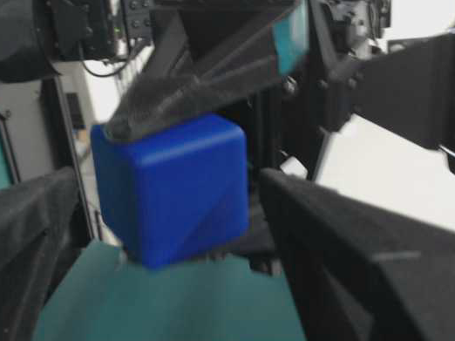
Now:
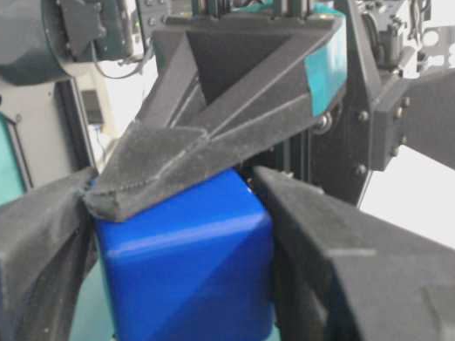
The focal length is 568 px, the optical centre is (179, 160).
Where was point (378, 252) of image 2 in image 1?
on the gripper
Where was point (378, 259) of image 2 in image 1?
on the gripper
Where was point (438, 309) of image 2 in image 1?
on the gripper
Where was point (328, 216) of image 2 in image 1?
on the gripper
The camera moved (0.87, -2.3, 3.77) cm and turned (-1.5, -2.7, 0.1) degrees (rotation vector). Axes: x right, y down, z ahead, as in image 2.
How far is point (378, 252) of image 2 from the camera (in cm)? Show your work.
Same point in image 1: it moves with the camera, so can't triangulate
Estimated depth ≈ 9.0 cm
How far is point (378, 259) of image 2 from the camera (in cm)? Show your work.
Same point in image 1: it moves with the camera, so can't triangulate
Estimated depth ≈ 8.8 cm
